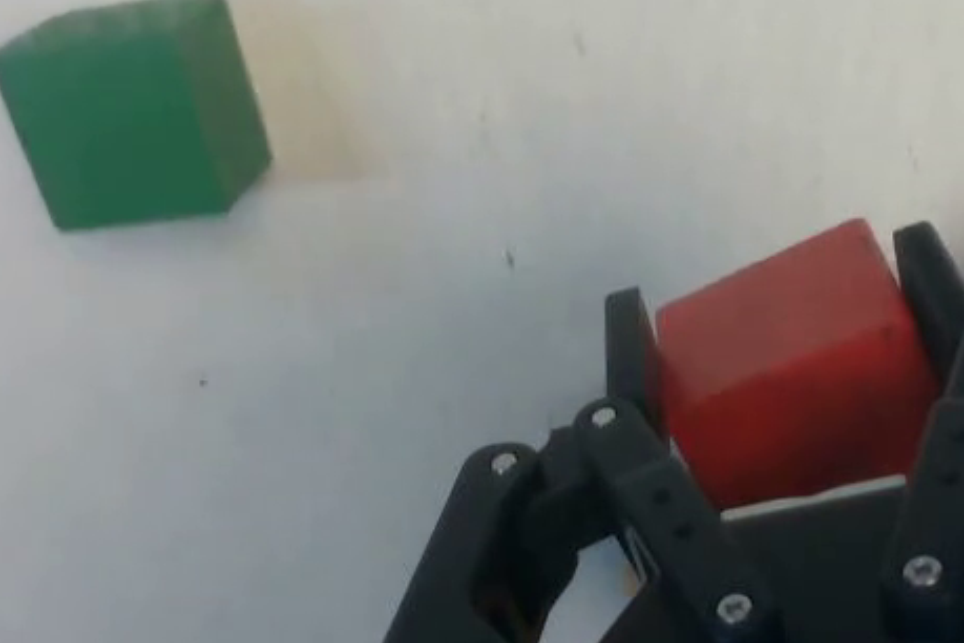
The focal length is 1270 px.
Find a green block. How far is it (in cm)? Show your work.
Position in the image: (133, 108)
Opposite edges: (24, 150), (251, 80)
Span in pixels = √((251 − 24)² + (150 − 80)²) = 238 px
Physical span ≈ 6.5 cm
Depth = focal length × physical span / span in pixels = 1270 × 6.5 / 238 = 34.7 cm
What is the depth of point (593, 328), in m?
0.415
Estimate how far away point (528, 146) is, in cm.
38.3
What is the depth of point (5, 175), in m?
0.392
